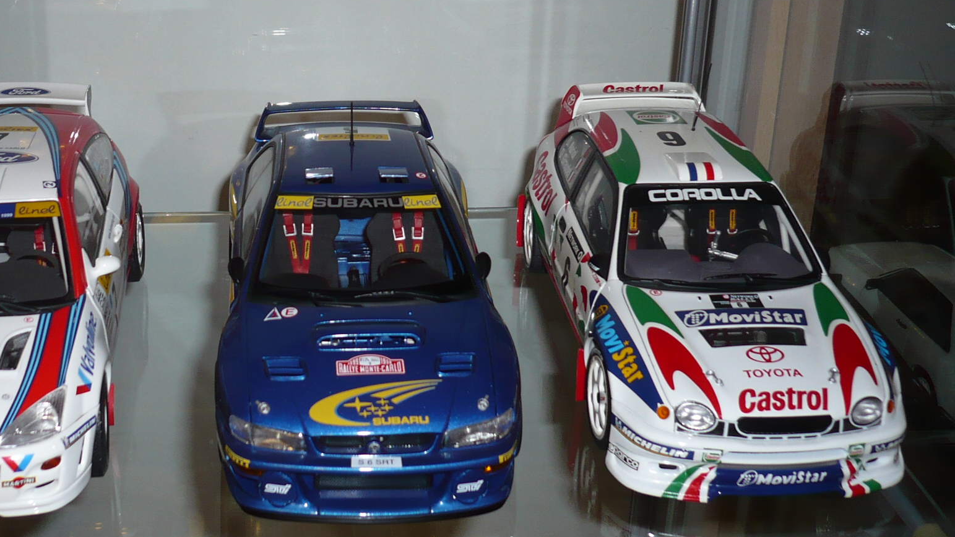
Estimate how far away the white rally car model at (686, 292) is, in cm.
49.9
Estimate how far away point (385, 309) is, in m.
0.453
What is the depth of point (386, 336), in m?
0.453
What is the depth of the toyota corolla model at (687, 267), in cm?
49.9
